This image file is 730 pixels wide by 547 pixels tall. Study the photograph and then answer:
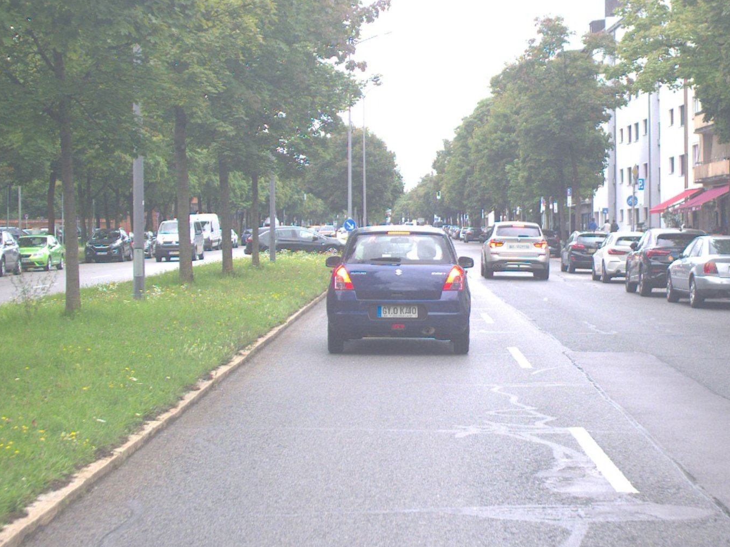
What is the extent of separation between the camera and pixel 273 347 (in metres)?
21.3

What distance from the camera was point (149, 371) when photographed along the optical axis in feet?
51.1

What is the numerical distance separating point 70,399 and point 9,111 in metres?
9.48

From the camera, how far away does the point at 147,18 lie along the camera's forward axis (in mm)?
16333

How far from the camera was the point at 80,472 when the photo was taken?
33.5 feet

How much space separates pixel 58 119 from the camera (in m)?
23.3

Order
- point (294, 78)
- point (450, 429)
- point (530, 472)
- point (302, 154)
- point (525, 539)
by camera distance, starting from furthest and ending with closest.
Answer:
point (302, 154)
point (294, 78)
point (450, 429)
point (530, 472)
point (525, 539)

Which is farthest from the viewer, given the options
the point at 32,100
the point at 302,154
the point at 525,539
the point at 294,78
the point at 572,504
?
the point at 302,154

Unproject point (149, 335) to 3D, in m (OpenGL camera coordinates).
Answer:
(-2.34, -0.67, -20.28)

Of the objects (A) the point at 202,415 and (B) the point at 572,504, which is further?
(A) the point at 202,415

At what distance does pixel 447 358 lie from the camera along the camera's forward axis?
20.7 meters

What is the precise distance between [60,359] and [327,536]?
27.4 feet

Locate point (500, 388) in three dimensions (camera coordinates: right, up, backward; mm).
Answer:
(1252, -1063, -17115)

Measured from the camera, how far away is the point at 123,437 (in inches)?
459

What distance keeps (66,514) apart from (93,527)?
0.15m

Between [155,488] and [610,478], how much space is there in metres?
2.71

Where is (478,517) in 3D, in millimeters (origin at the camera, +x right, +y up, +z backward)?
(588, -1255, -9622)

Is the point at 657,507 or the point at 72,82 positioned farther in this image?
the point at 72,82

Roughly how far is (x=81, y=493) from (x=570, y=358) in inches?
457

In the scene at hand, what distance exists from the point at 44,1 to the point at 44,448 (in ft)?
21.1

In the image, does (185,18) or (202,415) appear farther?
(185,18)

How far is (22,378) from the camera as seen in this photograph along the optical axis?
1503 cm

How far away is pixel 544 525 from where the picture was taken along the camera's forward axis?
369 inches
